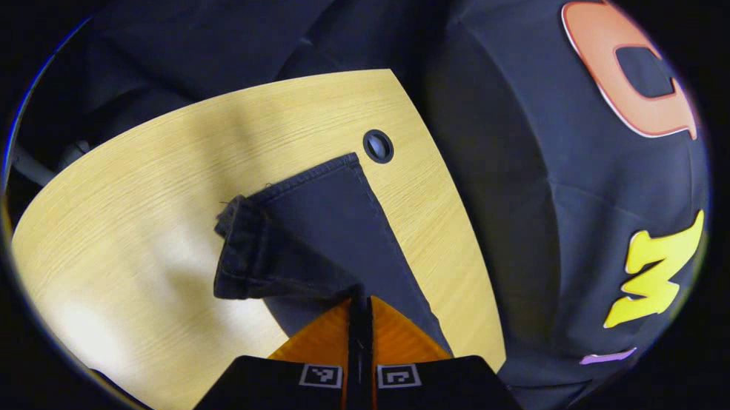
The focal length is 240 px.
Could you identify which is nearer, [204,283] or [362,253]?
[204,283]

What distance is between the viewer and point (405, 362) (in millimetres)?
74

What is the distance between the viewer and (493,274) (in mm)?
576

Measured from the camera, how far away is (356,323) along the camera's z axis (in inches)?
4.36

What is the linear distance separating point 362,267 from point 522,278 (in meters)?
0.495

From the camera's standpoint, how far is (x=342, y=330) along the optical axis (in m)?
0.103

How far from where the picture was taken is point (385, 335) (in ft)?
0.317

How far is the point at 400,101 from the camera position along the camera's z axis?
16.82 inches

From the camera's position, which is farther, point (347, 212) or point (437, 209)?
point (437, 209)

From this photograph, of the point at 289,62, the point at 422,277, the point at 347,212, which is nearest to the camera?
the point at 347,212

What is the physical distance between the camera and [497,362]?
0.532 m

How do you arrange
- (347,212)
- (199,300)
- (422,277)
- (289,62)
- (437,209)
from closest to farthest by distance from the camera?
(199,300)
(347,212)
(422,277)
(437,209)
(289,62)

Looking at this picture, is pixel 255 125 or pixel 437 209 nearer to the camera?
pixel 255 125

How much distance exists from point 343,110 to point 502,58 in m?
0.307

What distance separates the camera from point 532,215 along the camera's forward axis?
413 mm

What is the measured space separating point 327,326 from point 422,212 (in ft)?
1.022

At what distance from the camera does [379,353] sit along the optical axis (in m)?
0.081

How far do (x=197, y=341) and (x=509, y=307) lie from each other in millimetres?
756

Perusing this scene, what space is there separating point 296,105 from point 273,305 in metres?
0.277

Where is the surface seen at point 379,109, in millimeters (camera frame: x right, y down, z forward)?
(26, -188, 381)

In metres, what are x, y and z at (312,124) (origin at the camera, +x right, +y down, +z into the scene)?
(-0.069, -0.120, 0.291)

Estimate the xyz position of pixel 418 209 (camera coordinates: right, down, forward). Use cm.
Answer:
(8.8, 0.8, 38.5)

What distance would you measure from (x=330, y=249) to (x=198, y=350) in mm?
203
